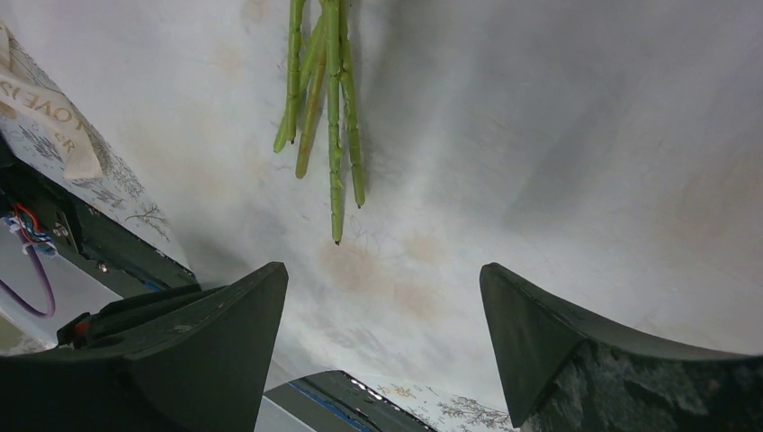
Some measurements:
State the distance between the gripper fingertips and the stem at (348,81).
About 7.9 centimeters

